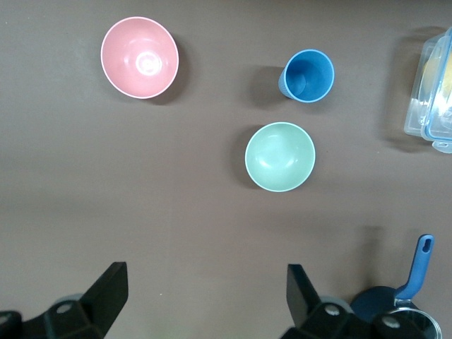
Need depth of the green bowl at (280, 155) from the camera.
568 millimeters
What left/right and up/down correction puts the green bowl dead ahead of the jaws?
123 millimeters to the right, 45 millimeters up
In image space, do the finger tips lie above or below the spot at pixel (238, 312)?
above
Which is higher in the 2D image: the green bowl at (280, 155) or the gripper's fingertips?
the green bowl at (280, 155)
